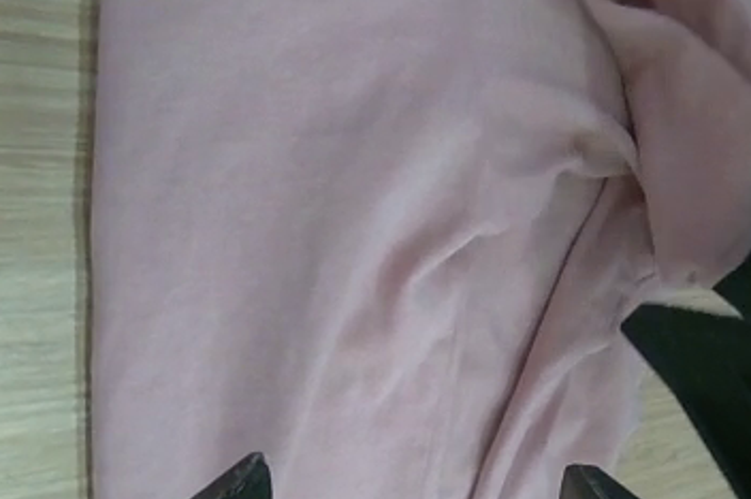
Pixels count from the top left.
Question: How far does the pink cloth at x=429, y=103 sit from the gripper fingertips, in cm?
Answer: 13.6 centimetres

